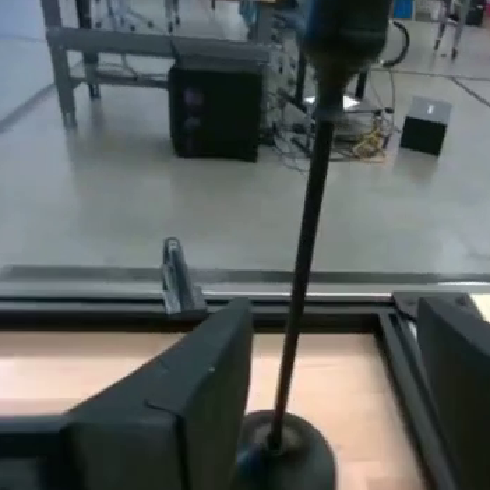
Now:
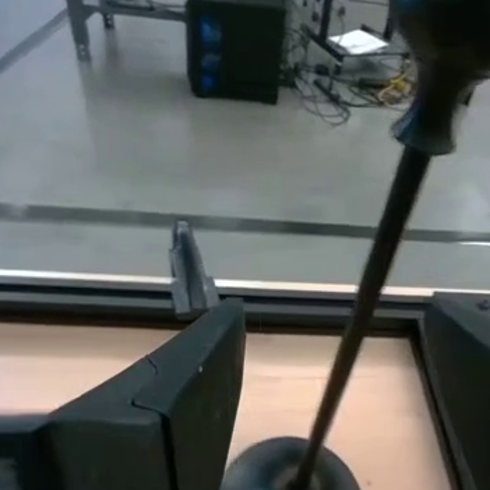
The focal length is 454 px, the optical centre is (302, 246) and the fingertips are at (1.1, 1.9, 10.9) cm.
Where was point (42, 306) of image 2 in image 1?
[45, 314]
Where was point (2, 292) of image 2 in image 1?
[3, 304]
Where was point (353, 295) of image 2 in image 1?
[325, 297]
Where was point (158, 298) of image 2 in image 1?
[151, 304]
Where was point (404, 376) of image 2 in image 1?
[370, 363]
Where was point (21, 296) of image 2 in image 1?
[22, 307]
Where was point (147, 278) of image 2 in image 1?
[139, 290]
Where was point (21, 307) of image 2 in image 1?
[26, 317]
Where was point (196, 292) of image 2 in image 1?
[186, 298]
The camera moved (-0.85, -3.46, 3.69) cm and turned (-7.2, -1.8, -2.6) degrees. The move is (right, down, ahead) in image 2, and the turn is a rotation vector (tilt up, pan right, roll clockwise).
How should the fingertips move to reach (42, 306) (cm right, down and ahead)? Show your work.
In image 1: (45, 314)
Lens distortion: small
With the camera's turn undone = (45, 314) rotated by (7.2, 1.8, 2.6) degrees = (64, 245)
Parallax in y = 245 - 306 = -61 px
Pixels from centre = 245 - 246 = -1 px
Depth = (focal length × move down - pixels from centre × move ahead) / parallax = (454 × (-3.46) - (-1) × 3.69) / (-61) = (-1570.84 - (-3.69)) / (-61) = -1567.15 / (-61) = 25.7 cm
Right of the camera ≈ -14.9 cm
Down from the camera ≈ 3.4 cm
From the fingertips = (right, down, depth) - fingertips = (-14.9, 3.4, 25.7) - (1.1, 1.9, 10.9) = (-16.0, 1.5, 14.8) cm
Is that point where the fingertips would close? no
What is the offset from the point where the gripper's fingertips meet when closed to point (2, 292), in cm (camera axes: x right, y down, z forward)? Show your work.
In image 1: (3, 304)
Lens distortion: small
With the camera's turn undone = (3, 304) rotated by (7.2, 1.8, 2.6) degrees = (24, 233)
Parallax in y = 233 - 292 = -59 px
Pixels from centre = 233 - 246 = -13 px
Depth = (focal length × move down - pixels from centre × move ahead) / parallax = (454 × (-3.46) - (-13) × 3.69) / (-59) = (-1570.84 - (-47.97)) / (-59) = -1522.87 / (-59) = 25.8 cm
Right of the camera ≈ -17.3 cm
Down from the camera ≈ 2.7 cm
From the fingertips = (right, down, depth) - fingertips = (-17.3, 2.7, 25.8) - (1.1, 1.9, 10.9) = (-18.4, 0.8, 14.9) cm
Is that point where the fingertips would close? no
